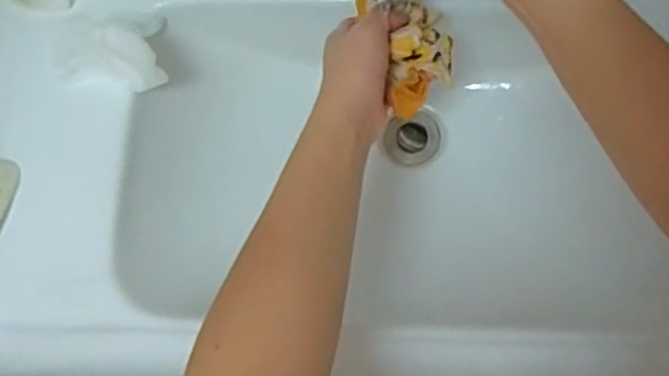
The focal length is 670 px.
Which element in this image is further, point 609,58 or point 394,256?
point 394,256

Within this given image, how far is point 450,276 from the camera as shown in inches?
28.34

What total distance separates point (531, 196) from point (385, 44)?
0.31 metres

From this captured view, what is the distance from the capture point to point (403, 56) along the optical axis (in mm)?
503

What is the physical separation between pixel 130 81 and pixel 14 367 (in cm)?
24.6

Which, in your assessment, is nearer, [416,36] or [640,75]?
[640,75]

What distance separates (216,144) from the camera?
0.71 meters

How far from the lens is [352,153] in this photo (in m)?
0.46

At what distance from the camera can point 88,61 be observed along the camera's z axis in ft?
2.05

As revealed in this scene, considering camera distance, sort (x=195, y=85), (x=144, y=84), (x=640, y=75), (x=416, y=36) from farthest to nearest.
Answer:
(x=195, y=85), (x=144, y=84), (x=416, y=36), (x=640, y=75)

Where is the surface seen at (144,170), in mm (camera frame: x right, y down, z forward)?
(-172, -19, 649)

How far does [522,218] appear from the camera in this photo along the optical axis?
2.346 feet

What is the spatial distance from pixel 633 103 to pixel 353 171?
0.642 feet

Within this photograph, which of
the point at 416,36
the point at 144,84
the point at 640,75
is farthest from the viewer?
the point at 144,84

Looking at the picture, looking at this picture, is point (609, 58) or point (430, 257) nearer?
point (609, 58)

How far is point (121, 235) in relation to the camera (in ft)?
2.04

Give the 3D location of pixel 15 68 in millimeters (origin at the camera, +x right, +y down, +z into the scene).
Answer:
(-280, -108, 632)

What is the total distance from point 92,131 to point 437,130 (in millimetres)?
342

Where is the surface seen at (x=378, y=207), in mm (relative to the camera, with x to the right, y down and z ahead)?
(50, 20, 724)

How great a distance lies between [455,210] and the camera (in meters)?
0.73

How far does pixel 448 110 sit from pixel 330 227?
344 millimetres

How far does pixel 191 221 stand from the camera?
686 millimetres

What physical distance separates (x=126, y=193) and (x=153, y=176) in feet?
0.11
